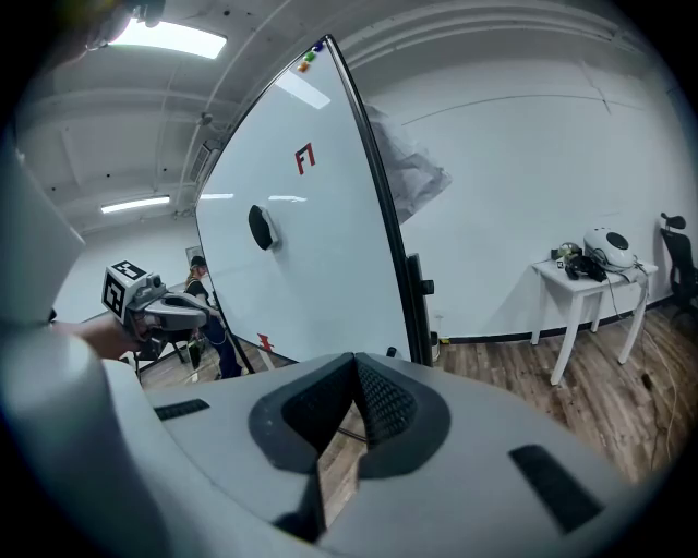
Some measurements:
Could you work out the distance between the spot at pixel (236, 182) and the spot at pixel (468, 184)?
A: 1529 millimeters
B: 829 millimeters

A

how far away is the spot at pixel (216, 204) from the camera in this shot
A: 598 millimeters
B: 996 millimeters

A

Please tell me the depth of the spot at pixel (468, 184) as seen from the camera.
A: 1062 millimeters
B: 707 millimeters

A

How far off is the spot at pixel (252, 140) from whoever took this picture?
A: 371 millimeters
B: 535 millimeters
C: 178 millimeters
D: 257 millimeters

A

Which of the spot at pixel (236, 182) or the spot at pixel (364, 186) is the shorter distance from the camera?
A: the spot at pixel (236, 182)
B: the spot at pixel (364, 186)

B

